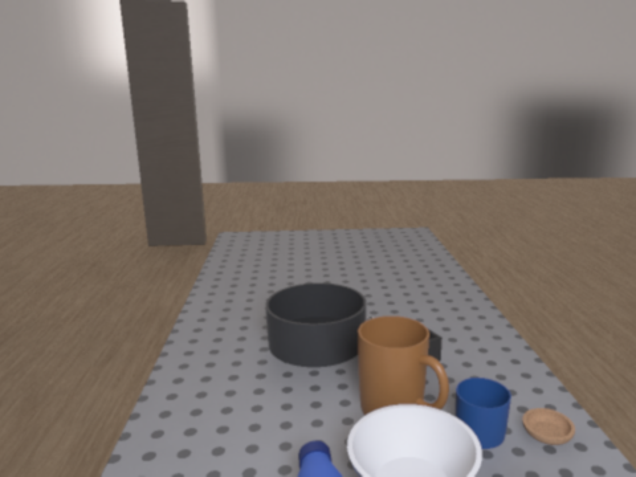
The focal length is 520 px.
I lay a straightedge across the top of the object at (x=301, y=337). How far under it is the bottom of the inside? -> 2.1 inches.
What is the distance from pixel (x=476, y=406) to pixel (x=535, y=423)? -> 3.7 inches.
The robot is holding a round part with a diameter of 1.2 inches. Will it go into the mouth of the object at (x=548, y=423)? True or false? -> True.
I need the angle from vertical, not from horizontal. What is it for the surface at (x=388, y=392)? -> 2 deg.
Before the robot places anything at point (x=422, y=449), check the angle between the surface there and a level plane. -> 60 deg.
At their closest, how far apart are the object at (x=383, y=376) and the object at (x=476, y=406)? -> 0.3 inches.
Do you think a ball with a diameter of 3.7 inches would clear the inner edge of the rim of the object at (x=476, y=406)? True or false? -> False.
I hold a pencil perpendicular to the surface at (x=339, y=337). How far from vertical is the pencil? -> 89 deg.
